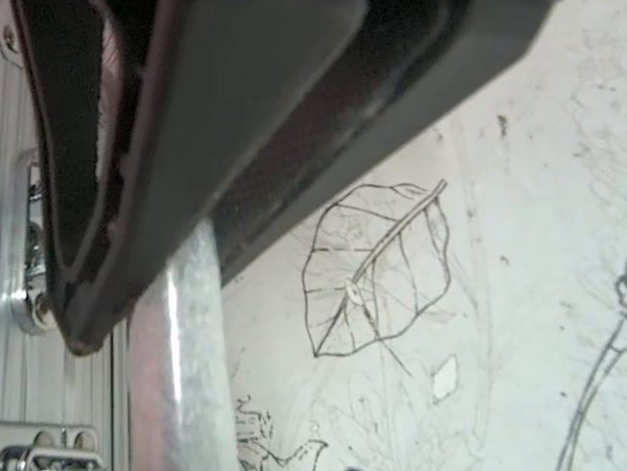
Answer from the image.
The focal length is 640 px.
Quick one: depth of the spot at [576, 189]? A rough figure will do. around 169 millimetres
please estimate depth for the spot at [43, 25]
A rough figure will do. around 94 millimetres
the depth at the spot at [438, 37]? A rough figure will do. around 83 millimetres
